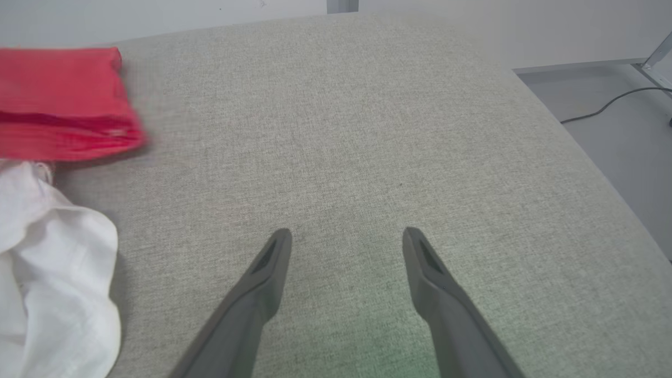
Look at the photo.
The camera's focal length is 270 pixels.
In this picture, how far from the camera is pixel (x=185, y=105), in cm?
20.1 centimetres.
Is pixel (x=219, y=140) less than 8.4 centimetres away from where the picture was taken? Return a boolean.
False
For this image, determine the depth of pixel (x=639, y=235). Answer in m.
0.148 metres.
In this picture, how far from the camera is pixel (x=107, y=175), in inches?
6.5 inches.
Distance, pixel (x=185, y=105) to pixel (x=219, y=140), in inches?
2.0 inches.
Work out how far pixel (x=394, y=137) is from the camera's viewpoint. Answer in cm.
18.1 centimetres.
